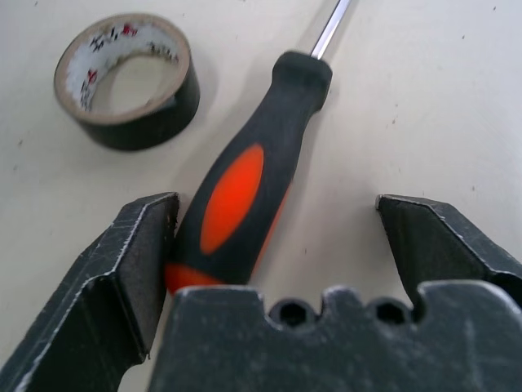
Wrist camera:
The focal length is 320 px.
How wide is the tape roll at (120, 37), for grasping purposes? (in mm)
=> around 45 mm
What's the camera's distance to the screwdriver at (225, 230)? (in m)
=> around 0.086 m
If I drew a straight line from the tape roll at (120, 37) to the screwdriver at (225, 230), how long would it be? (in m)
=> around 0.089 m
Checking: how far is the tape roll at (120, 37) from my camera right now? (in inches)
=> around 4.8 in
